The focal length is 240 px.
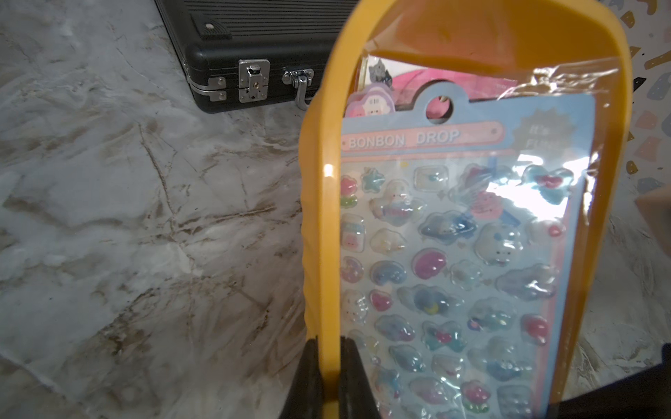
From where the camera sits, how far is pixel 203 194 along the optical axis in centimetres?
19.8

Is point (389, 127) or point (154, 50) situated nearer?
point (389, 127)

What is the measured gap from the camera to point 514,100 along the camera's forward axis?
3.59 inches

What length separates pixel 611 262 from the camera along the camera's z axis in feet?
1.109

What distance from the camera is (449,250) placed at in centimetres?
10.8

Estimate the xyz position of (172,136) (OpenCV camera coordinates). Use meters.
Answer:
(-0.146, -0.061, 0.211)

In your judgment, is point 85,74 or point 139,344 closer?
point 139,344

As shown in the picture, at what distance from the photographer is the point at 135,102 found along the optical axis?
0.702 ft

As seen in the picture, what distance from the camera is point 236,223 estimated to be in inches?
7.75

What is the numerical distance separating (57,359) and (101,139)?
0.493 feet

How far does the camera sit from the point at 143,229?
0.572 feet

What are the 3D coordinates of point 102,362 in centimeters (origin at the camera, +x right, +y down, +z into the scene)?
(-14.2, 8.7, 13.8)

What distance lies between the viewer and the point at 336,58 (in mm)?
71

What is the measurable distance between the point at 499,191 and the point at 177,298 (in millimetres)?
201

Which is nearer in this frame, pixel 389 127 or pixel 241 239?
pixel 389 127

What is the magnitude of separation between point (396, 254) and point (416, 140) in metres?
0.047

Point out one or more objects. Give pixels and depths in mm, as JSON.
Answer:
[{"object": "shut black briefcase", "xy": [233, 54], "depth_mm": 194}, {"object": "blue sticker sheet", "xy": [454, 254], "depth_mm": 108}]

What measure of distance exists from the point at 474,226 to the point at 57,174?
0.276 metres
